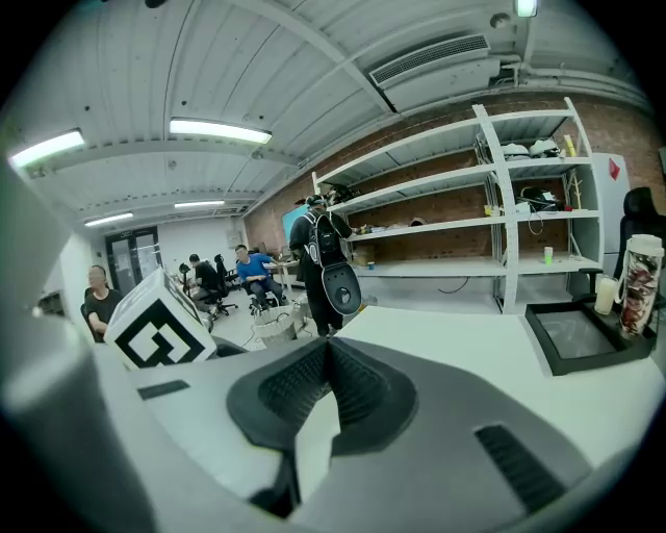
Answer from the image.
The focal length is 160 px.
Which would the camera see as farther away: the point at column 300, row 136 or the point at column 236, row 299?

The point at column 236, row 299.

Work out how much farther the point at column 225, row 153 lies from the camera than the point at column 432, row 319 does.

1.46 metres.

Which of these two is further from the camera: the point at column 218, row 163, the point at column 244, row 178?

The point at column 244, row 178.

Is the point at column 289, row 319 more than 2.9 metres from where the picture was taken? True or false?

False.

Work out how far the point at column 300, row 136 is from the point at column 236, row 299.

3.88 metres.

